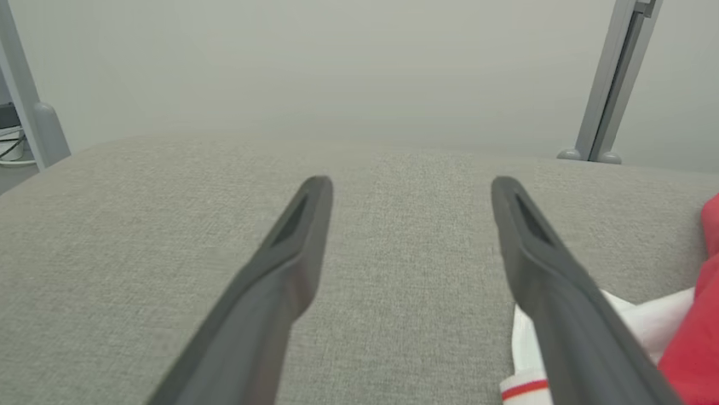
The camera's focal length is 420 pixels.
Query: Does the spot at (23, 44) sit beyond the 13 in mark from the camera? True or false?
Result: true
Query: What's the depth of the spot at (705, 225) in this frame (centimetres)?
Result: It's 25.3 cm away.
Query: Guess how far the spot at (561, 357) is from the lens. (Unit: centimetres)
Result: It's roughly 6.4 cm from the lens.
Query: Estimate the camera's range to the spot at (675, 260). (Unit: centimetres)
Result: Close to 25.3 cm.
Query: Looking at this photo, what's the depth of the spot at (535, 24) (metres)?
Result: It's 0.561 m away.
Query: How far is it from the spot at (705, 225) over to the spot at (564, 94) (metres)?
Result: The distance is about 0.412 m.
